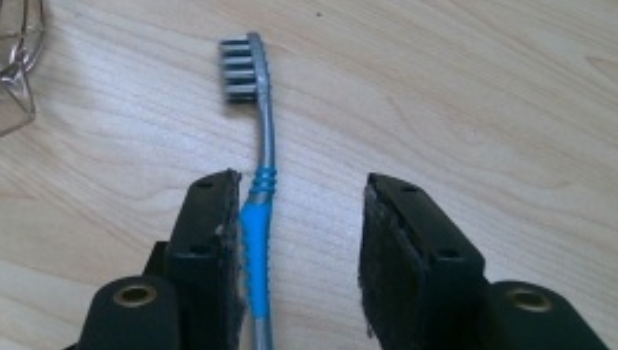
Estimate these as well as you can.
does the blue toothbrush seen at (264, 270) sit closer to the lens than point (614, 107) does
Yes.

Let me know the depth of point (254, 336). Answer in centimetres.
It's 15.6 cm away.

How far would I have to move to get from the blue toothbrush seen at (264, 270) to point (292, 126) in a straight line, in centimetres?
I'd say 5.9 cm.

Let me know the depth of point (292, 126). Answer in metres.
Depth: 0.196 m.

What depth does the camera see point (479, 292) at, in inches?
I'd say 3.1 in.

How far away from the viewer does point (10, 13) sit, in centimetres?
Roughly 16.0 cm from the viewpoint.

